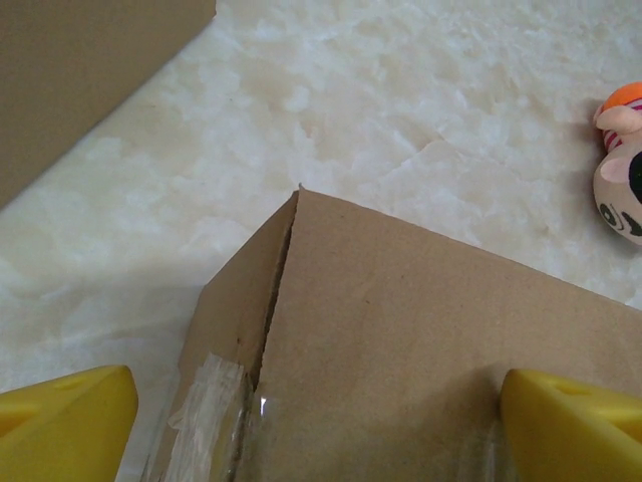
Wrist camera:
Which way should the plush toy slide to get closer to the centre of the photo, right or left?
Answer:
left
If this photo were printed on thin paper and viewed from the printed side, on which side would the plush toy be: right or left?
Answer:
right
